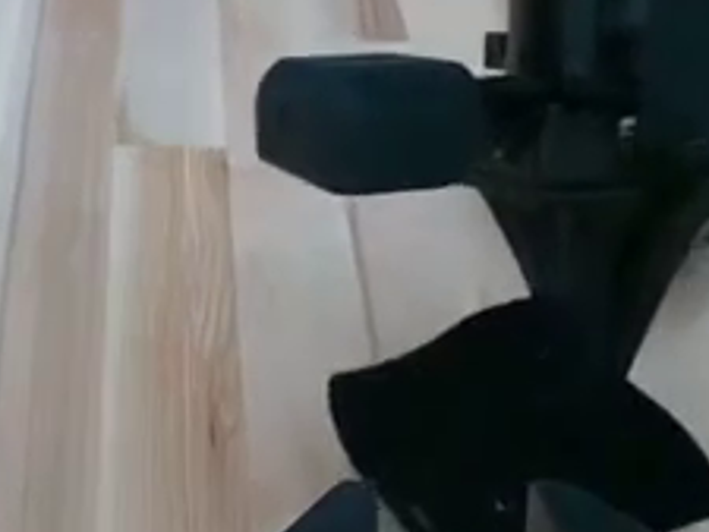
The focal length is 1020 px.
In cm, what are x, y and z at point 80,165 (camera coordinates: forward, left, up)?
(38.9, 10.3, 3.7)

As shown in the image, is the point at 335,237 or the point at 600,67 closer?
the point at 600,67

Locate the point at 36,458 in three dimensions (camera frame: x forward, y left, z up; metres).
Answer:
(0.295, 0.093, -0.056)

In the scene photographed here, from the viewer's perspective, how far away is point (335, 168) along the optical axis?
225 millimetres

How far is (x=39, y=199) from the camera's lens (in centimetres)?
37.2

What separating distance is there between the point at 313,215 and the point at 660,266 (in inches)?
5.79

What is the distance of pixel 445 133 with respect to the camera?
0.789ft

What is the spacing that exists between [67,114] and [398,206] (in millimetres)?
136

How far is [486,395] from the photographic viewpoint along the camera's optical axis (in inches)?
11.96

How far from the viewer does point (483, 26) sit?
1.624 ft

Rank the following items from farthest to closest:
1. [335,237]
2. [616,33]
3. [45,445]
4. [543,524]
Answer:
[335,237], [45,445], [616,33], [543,524]

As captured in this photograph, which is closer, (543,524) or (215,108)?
(543,524)

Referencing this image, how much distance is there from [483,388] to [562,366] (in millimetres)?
24

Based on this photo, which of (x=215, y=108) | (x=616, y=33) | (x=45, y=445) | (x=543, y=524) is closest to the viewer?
(x=543, y=524)

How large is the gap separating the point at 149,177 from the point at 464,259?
122 mm

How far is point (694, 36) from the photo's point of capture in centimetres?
21.1

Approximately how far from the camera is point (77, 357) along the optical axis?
0.323m

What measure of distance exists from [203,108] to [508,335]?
17.5cm

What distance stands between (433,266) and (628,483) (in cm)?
11.3

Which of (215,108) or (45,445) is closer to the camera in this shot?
(45,445)

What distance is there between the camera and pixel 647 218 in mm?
269

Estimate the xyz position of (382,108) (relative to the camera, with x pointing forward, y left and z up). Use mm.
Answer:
(227, -6, 34)

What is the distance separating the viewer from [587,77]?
0.797 feet
